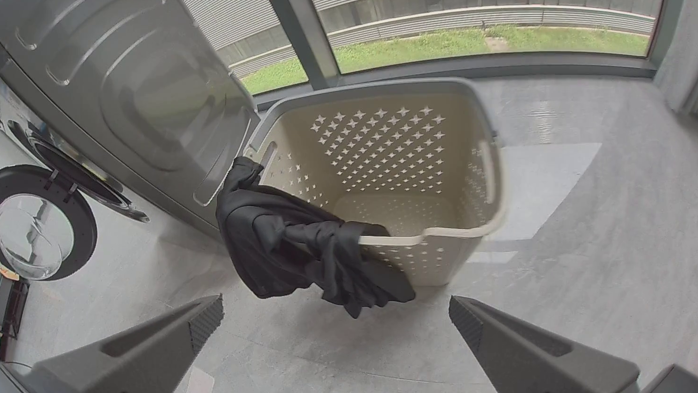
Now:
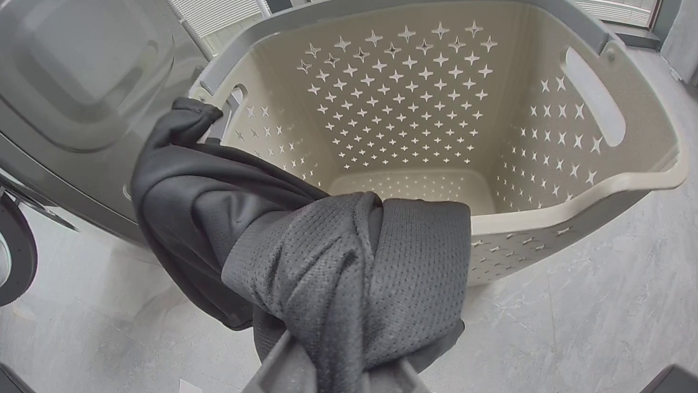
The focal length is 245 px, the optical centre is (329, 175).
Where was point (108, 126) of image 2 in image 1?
[185, 156]
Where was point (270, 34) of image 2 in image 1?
[292, 109]
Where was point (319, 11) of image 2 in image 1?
[323, 96]
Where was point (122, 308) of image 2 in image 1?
[165, 286]
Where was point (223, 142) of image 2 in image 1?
[262, 181]
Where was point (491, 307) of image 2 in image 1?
[443, 298]
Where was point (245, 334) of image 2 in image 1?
[266, 305]
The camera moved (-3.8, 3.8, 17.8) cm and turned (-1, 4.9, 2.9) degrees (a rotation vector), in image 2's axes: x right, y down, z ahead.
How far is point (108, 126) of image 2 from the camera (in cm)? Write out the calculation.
Same point in image 1: (185, 156)
Lens distortion: too large to triangulate
Depth ≈ 26.4 cm
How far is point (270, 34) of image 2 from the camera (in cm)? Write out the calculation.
Same point in image 1: (292, 109)
Lens distortion: too large to triangulate
Depth ≈ 26.7 cm
